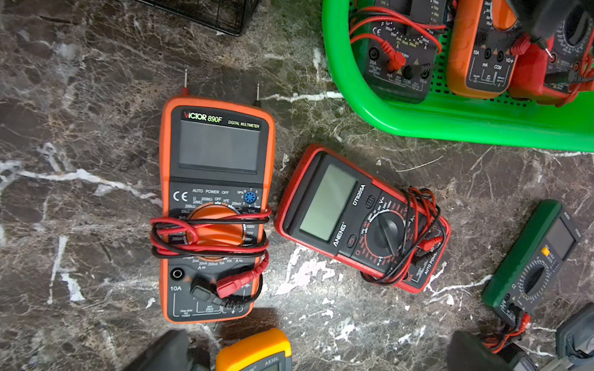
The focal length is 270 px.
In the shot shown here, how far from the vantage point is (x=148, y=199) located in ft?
0.79

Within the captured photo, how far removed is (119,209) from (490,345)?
47.9cm

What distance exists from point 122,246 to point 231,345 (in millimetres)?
127

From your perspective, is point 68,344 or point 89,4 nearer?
point 89,4

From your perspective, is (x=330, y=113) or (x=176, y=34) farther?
(x=330, y=113)

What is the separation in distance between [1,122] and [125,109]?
76 mm

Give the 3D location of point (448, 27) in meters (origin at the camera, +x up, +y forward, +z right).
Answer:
(0.155, 0.278, 0.159)

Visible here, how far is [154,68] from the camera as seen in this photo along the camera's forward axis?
227mm

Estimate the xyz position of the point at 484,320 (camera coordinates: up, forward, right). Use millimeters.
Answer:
(-188, 382, 278)

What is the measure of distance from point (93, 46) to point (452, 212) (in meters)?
0.39

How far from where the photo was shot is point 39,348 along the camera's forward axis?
239 mm

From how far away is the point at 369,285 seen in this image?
1.036 ft

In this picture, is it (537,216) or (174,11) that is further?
(537,216)

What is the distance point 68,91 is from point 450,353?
0.28 m

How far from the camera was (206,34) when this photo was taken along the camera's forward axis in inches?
9.11

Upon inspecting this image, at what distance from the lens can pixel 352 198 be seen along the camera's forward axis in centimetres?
25.5

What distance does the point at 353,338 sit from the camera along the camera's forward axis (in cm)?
32.2

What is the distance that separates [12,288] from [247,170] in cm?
19.9

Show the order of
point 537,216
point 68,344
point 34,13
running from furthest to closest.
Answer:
1. point 537,216
2. point 68,344
3. point 34,13

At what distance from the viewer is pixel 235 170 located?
0.21 meters

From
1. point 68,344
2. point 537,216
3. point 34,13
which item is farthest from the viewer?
point 537,216

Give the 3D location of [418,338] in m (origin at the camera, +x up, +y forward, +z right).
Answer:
(-0.191, 0.351, 0.163)

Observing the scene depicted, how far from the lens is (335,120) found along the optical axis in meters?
0.27
